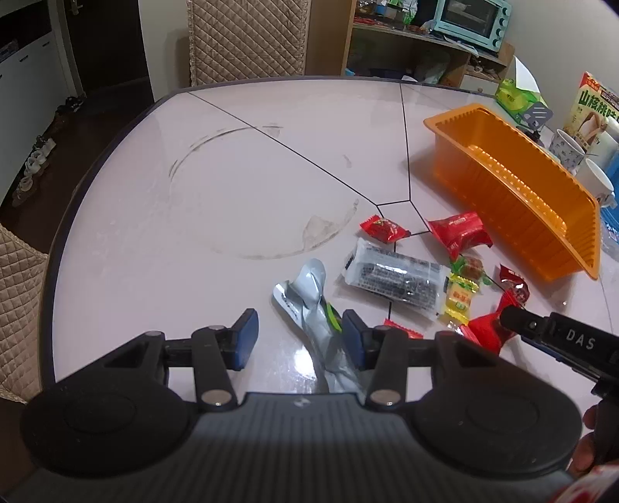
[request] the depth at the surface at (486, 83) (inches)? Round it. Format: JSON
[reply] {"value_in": 40}
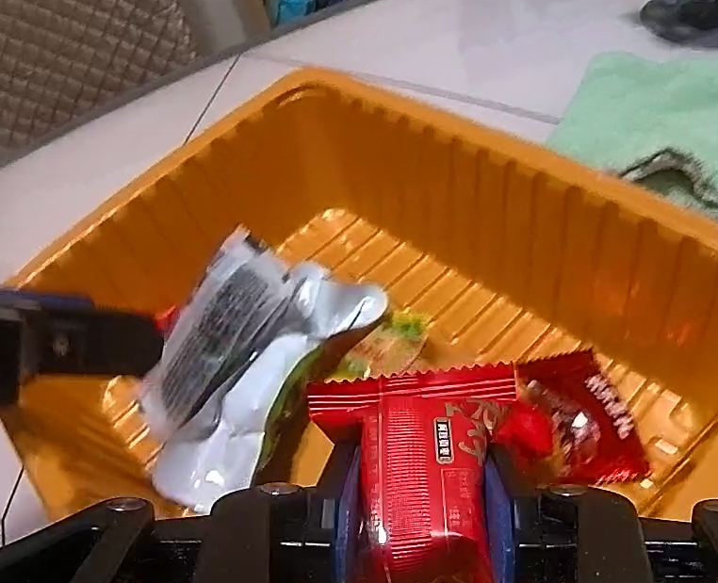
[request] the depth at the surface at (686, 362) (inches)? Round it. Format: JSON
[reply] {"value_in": 9}
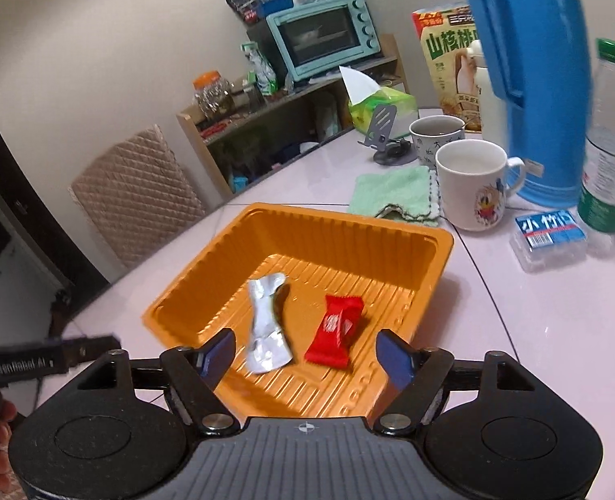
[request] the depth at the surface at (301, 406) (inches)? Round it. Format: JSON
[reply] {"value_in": 10}
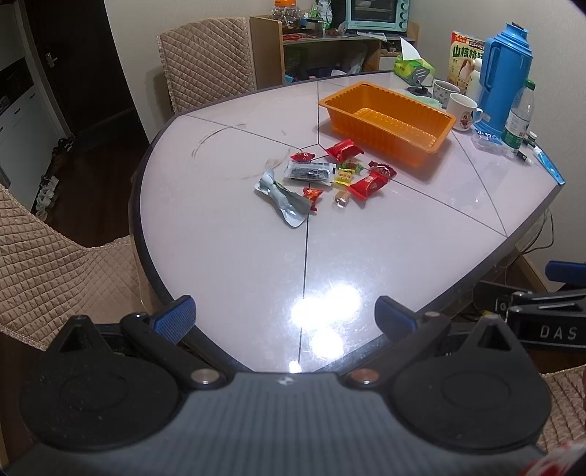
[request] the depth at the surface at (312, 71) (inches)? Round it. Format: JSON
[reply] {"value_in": 56}
